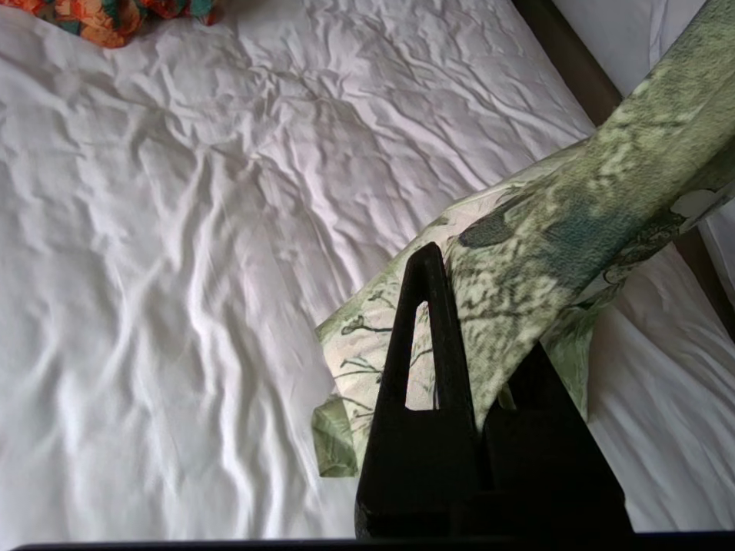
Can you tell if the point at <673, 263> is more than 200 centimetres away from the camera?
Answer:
no
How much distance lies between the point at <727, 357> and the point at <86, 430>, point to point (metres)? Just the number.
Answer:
0.805
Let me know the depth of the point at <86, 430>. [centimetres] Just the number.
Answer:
45.2
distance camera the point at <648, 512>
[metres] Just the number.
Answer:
0.534
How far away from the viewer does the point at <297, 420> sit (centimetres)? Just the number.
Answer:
50.1
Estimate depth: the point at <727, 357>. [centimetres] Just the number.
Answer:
67.9
